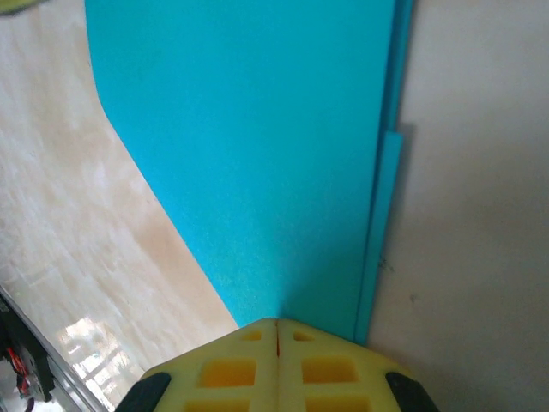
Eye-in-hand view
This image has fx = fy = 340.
Which has the larger depth value, the spot at pixel (126, 356) or the flat paper seen at (258, 154)?
The spot at pixel (126, 356) sits farther back.
Distance of the spot at pixel (183, 105) from the lens? No need to be exact.
About 8 cm from the camera.
Of the spot at pixel (268, 283) and the spot at pixel (417, 195), which lies nearer to the camera?
That's the spot at pixel (417, 195).
Depth estimate for the spot at pixel (286, 161), please. No need to be exact.
Maybe 7 cm.
